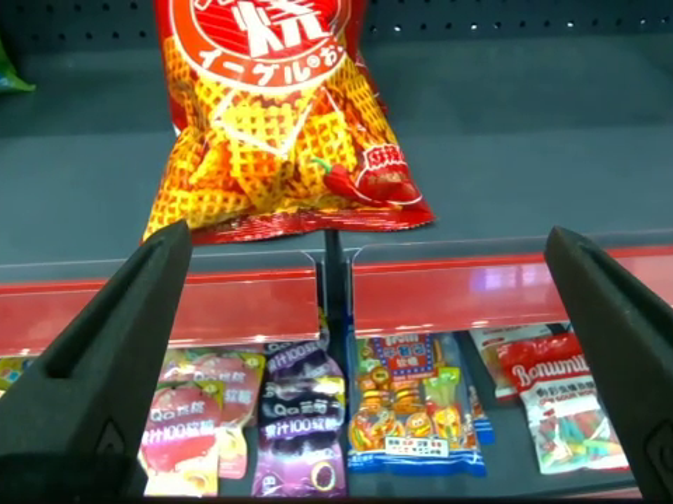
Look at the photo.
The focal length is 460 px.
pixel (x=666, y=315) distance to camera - 0.088 metres
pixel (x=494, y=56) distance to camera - 0.415 metres
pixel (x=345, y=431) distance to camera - 0.541 metres
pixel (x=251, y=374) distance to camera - 0.587 metres
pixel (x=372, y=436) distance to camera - 0.524 metres
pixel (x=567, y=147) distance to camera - 0.309 metres
